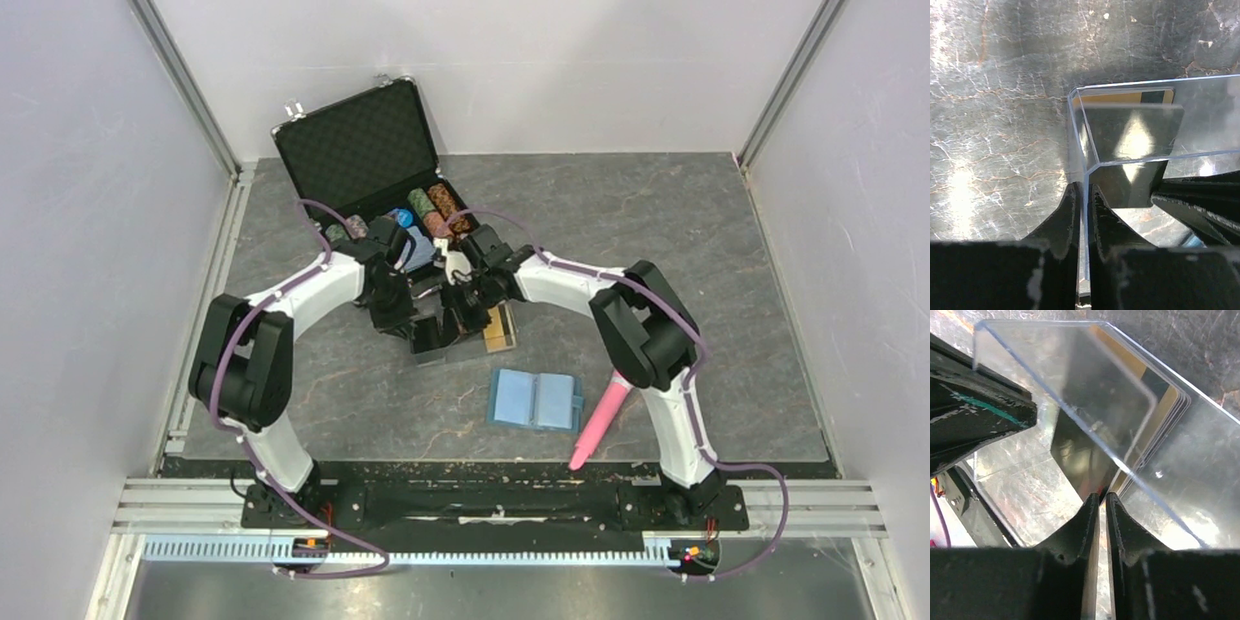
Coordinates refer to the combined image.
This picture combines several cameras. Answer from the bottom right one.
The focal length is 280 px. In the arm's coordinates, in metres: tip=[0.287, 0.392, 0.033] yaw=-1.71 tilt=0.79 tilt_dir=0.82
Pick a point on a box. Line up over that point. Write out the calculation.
Box: pixel (1194, 458)
Spot straight below the gripper: (1127, 481)
Error right in the picture ≈ 0.039 m
Error up in the picture ≈ 0.028 m
Picture right, in the arm's axes = (cos(yaw), sin(yaw)) = (cos(-1.71), sin(-1.71)) = (-0.139, -0.990)
Picture up, in the arm's axes = (-sin(yaw), cos(yaw)) = (0.990, -0.139)
Move = error right × picture right + error up × picture up = 0.039 × (-0.139, -0.990) + 0.028 × (0.990, -0.139) = (0.022, -0.043) m
Goal = tip + move = (0.287, 0.392) + (0.022, -0.043) = (0.309, 0.349) m
Distance to move = √(0.022² + (-0.043)²) = 0.048 m
Lined up before the move (within 0.02 m)? 0.048 ≥ 0.02, so no
